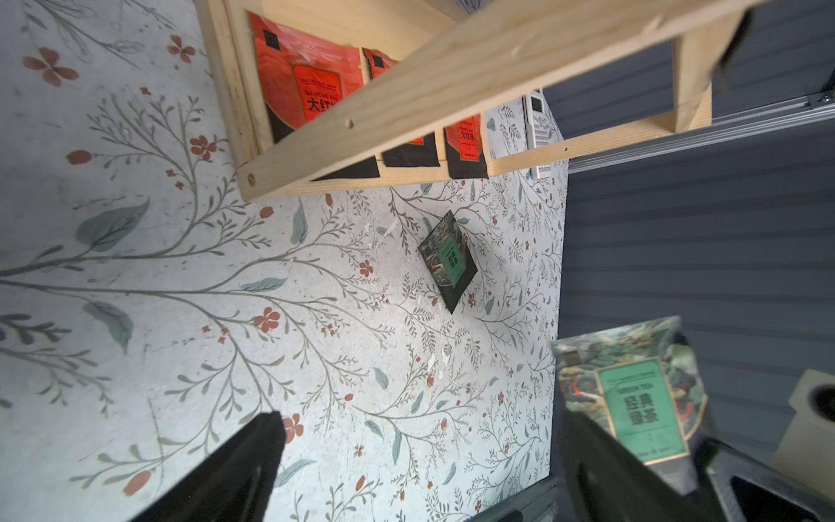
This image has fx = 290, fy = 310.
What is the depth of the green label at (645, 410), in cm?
16.6
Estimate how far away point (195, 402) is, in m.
0.163
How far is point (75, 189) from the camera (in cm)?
13.2
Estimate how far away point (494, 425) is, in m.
0.423
